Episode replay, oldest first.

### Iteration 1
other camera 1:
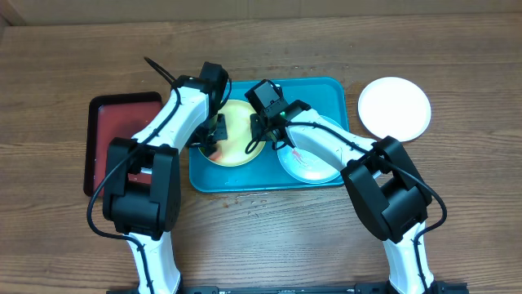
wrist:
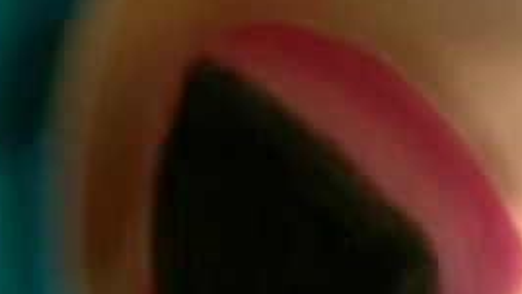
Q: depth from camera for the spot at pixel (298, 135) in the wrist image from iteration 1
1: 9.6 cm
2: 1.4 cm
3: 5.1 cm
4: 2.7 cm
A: 1

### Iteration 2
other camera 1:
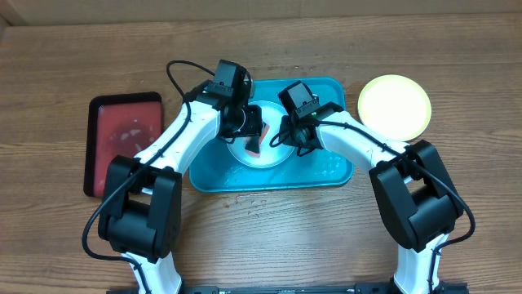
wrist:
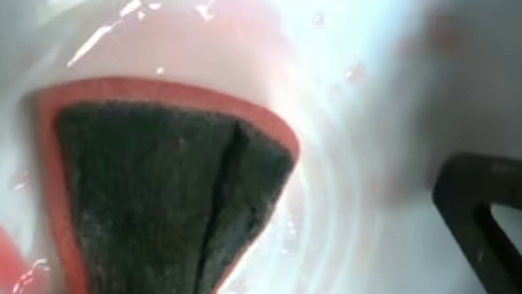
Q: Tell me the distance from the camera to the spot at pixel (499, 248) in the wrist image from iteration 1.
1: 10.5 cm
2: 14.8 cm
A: 1
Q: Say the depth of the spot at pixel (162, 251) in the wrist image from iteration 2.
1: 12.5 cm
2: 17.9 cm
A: 1
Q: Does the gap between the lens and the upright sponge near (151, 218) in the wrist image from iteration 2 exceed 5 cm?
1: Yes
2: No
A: 1
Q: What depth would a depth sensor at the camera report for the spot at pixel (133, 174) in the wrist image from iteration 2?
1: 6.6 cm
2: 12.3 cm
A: 2
